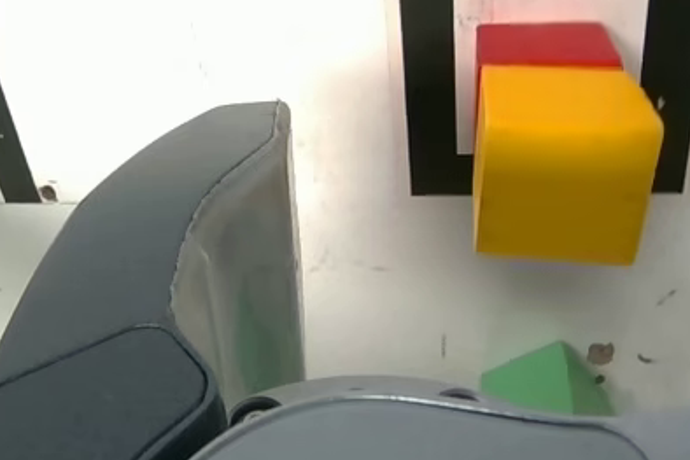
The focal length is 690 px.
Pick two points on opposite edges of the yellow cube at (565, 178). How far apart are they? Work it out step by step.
Actual size ≈ 5.3 cm
Edges: (559, 260), (574, 68)
Size in pixels = √((574 - 559)² + (260 - 68)²) = 193 px
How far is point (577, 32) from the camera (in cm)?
21.9
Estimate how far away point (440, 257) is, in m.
0.282
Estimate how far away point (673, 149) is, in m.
0.240
